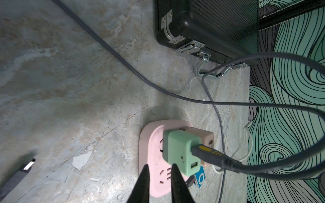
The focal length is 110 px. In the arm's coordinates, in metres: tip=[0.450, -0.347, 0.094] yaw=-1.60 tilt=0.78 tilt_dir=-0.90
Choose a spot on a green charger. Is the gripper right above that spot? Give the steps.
Green charger: pixel (182, 152)
Where the gripper would land: (125, 142)
Offset right in the image ≈ 0.040 m
Offset up in the image ≈ -0.002 m
Image right, in the arm's axes = (cos(yaw), sin(yaw)) = (cos(-1.60), sin(-1.60)) = (-0.029, -1.000)
Image up, in the arm's axes = (-sin(yaw), cos(yaw)) = (1.000, -0.029)
Move = offset right × image right + offset up × image up = 0.040 × (-0.029, -1.000) + (-0.002) × (1.000, -0.029) = (-0.003, -0.040) m
New position = tip + move = (0.450, -0.347) + (-0.003, -0.040) = (0.447, -0.387) m
Length of the move = √((-0.003)² + (-0.040)²) = 0.040 m
Lined up (within 0.02 m)? 0.040 ≥ 0.02, so no
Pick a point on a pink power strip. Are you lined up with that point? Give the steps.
Pink power strip: pixel (151, 154)
Where the gripper would land: (125, 142)
Offset right in the image ≈ 0.023 m
Offset up in the image ≈ -0.012 m
Image right, in the arm's axes = (cos(yaw), sin(yaw)) = (cos(-1.60), sin(-1.60)) = (-0.029, -1.000)
Image up, in the arm's axes = (-sin(yaw), cos(yaw)) = (1.000, -0.029)
Move = offset right × image right + offset up × image up = 0.023 × (-0.029, -1.000) + (-0.012) × (1.000, -0.029) = (-0.013, -0.023) m
New position = tip + move = (0.450, -0.347) + (-0.013, -0.023) = (0.437, -0.370) m
Length of the move = √((-0.013)² + (-0.023)²) = 0.026 m
Lined up (within 0.02 m)? 0.026 ≥ 0.02, so no
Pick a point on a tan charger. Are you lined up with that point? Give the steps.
Tan charger: pixel (208, 137)
Where the gripper would land: (125, 142)
Offset right in the image ≈ 0.079 m
Offset up in the image ≈ 0.010 m
Image right, in the arm's axes = (cos(yaw), sin(yaw)) = (cos(-1.60), sin(-1.60)) = (-0.029, -1.000)
Image up, in the arm's axes = (-sin(yaw), cos(yaw)) = (1.000, -0.029)
Move = offset right × image right + offset up × image up = 0.079 × (-0.029, -1.000) + 0.010 × (1.000, -0.029) = (0.008, -0.079) m
New position = tip + move = (0.450, -0.347) + (0.008, -0.079) = (0.458, -0.426) m
Length of the move = √(0.008² + (-0.079)²) = 0.079 m
Lined up (within 0.02 m)? 0.079 ≥ 0.02, so no
